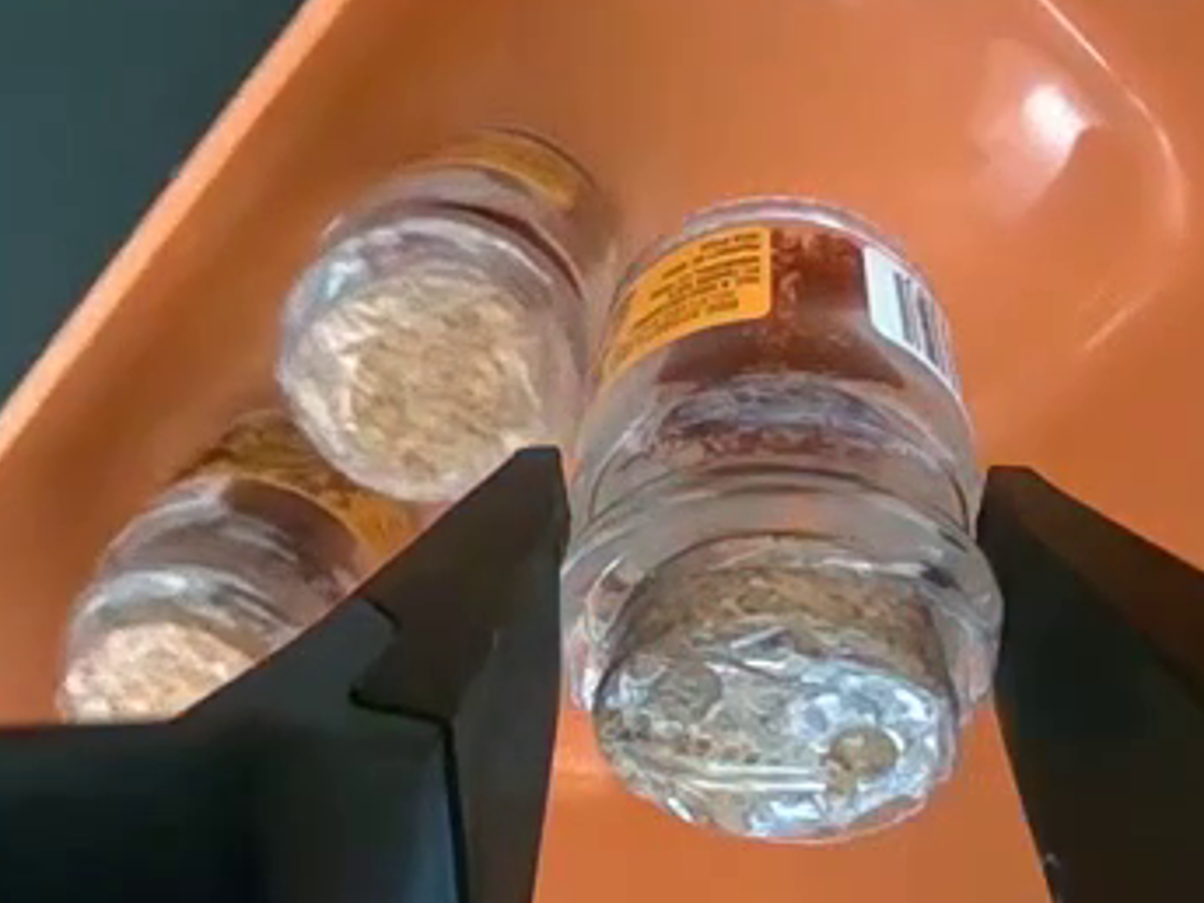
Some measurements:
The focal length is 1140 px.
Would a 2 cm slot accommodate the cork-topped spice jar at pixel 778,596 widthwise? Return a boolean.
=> false
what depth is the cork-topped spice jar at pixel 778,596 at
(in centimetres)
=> about 8.6 cm
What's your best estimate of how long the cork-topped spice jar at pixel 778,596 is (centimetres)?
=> about 6.2 cm
